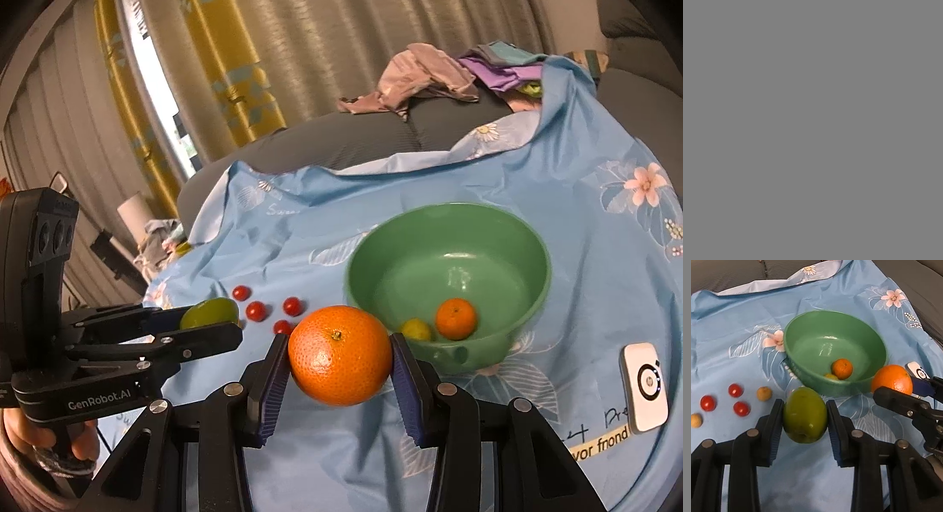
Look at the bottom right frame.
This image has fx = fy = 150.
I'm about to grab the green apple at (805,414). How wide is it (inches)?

Just about 1.2 in.

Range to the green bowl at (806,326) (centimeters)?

Estimated at 34.4 cm.

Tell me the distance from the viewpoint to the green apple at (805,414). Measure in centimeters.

It's 9.5 cm away.

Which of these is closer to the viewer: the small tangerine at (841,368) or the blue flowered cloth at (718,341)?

Pretty sure it's the small tangerine.

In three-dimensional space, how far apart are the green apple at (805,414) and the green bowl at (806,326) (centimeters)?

Around 27.6 cm.

